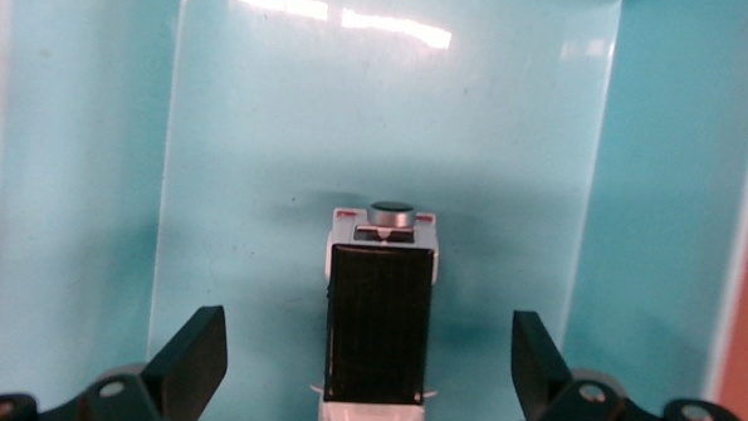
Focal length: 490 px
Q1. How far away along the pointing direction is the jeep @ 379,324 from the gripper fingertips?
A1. Approximately 1.4 inches

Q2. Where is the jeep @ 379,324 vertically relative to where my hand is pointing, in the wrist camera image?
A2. 0.7 inches down

